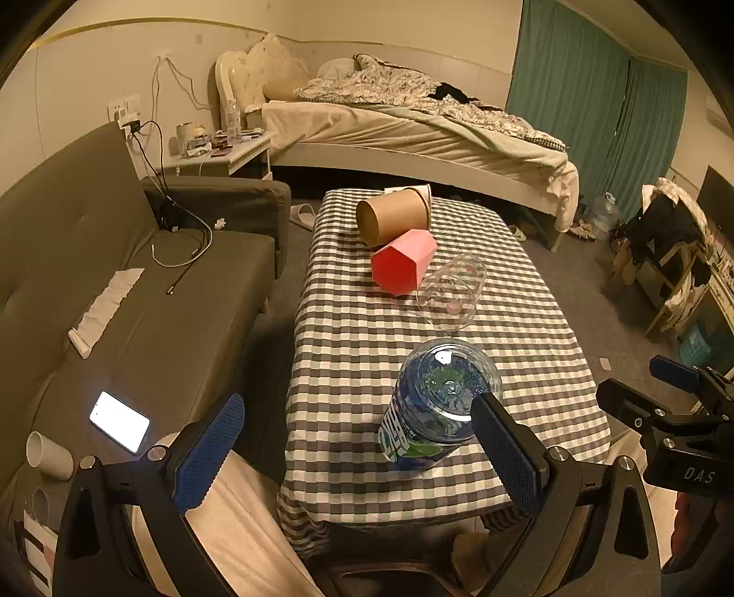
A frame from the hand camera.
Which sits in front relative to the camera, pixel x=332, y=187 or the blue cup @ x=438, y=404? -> blue cup @ x=438, y=404
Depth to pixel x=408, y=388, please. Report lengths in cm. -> 16.2
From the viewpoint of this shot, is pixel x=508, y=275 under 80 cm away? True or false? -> true
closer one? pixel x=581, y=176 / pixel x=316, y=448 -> pixel x=316, y=448
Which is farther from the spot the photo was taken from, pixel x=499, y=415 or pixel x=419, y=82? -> pixel x=419, y=82
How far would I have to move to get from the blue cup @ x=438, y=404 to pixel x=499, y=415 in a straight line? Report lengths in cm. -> 6.8
